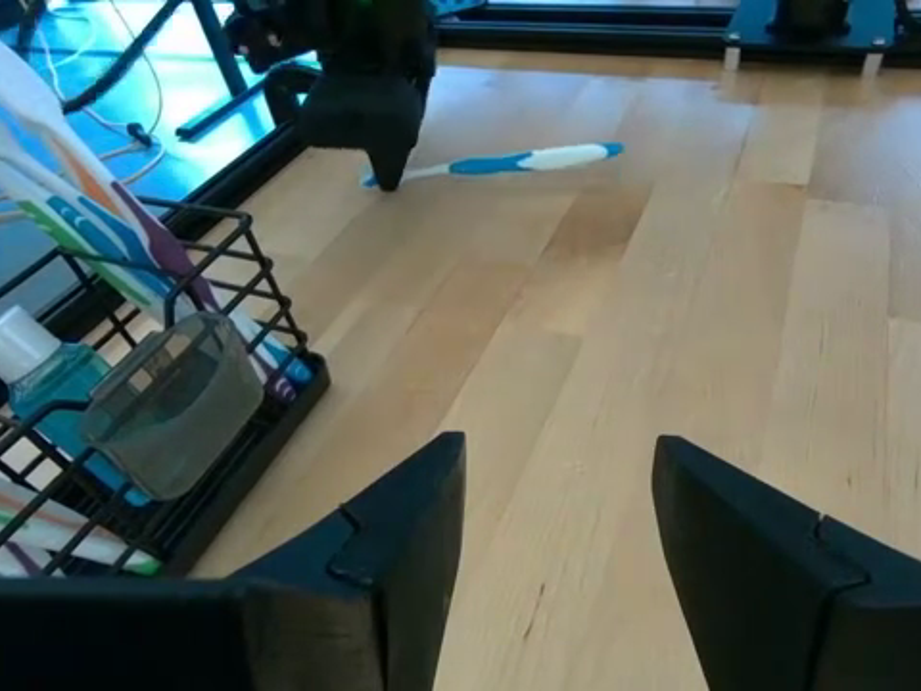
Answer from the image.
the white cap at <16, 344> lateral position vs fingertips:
Left 190 mm
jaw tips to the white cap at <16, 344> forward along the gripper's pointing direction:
117 mm
